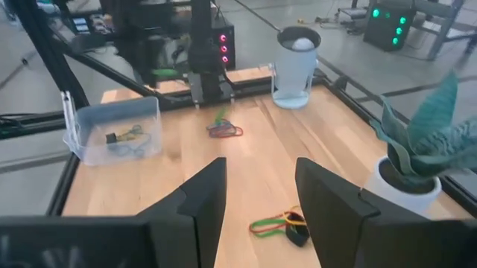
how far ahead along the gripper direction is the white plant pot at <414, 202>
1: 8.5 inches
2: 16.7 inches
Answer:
1
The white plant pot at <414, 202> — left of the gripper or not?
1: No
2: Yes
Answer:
1
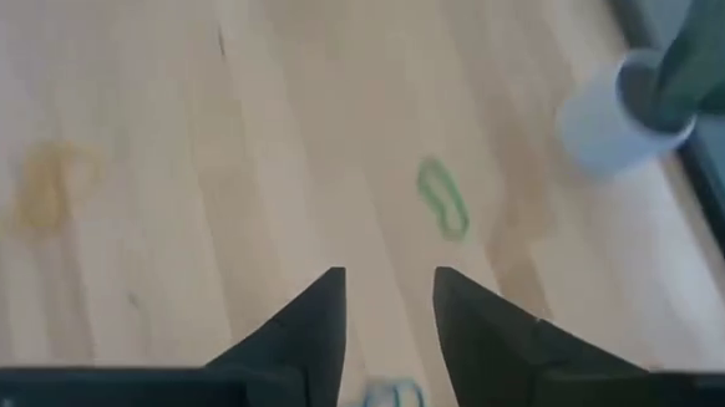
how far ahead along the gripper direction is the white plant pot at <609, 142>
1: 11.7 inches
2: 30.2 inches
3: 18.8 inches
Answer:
1
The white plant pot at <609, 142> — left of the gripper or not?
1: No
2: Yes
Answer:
1
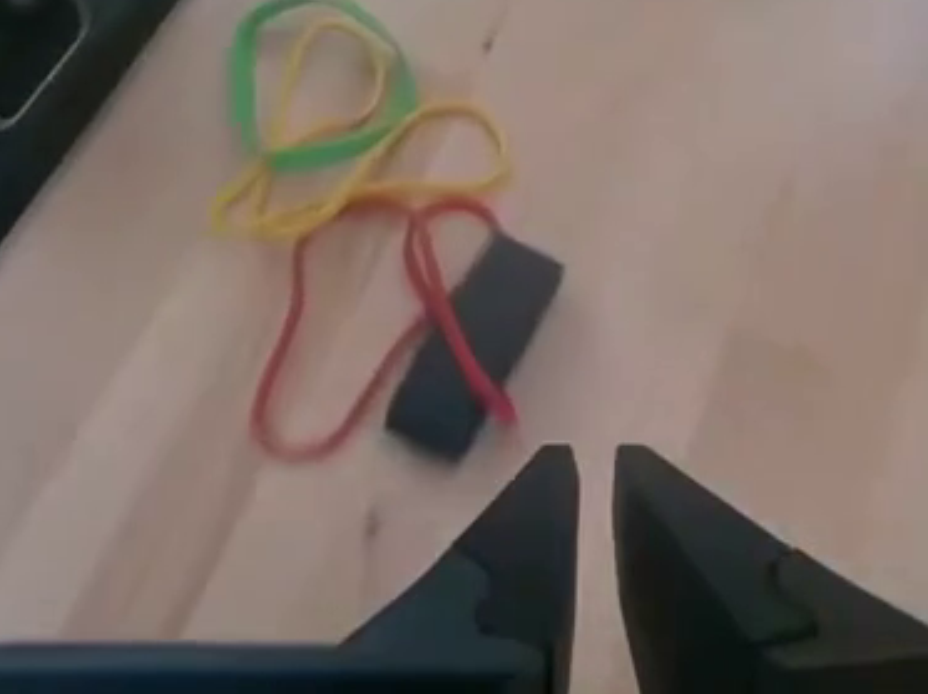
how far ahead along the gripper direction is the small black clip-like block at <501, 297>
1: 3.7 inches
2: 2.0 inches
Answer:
1
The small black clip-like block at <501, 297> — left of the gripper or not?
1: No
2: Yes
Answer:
2
